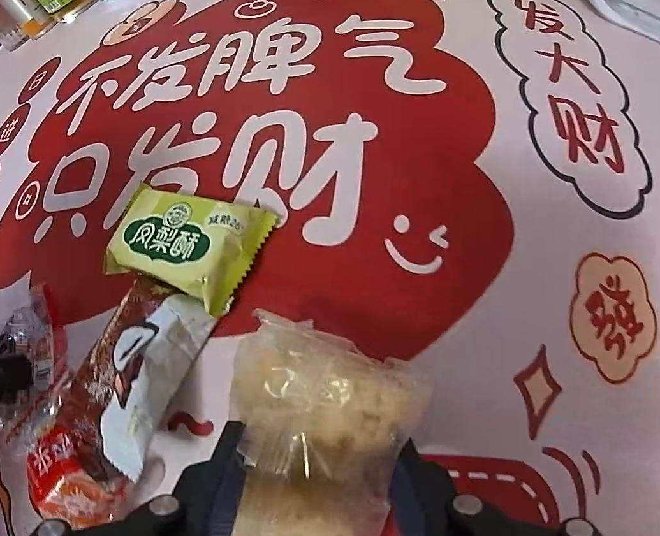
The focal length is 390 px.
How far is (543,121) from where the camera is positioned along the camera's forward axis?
0.167 metres

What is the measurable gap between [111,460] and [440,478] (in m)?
0.112

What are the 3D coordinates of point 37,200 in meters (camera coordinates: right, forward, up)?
(-0.189, 0.201, 0.053)

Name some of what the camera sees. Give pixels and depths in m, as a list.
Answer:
- pale yellow snack bag (326, 388): 0.113 m
- red candy wrapper (64, 476): 0.108 m
- brown-and-white bar (134, 374): 0.123 m
- green pastry packet (191, 246): 0.144 m

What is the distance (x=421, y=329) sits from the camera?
139mm

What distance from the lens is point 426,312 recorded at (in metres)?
0.141

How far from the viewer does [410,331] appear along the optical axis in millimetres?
139

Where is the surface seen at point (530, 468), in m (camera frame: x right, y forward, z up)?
(0.074, 0.114, -0.069)

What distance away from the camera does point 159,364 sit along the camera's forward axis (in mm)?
125

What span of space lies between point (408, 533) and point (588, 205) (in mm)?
154

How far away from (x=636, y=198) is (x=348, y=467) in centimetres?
17.9

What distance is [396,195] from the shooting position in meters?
0.161

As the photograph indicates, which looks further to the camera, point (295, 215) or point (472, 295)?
point (295, 215)

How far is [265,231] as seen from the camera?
0.159 m

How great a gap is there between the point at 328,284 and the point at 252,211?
0.043 m

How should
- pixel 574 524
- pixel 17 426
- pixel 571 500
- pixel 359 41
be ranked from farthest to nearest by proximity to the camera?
pixel 359 41 > pixel 17 426 > pixel 571 500 > pixel 574 524

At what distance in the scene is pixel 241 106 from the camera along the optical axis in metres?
0.194
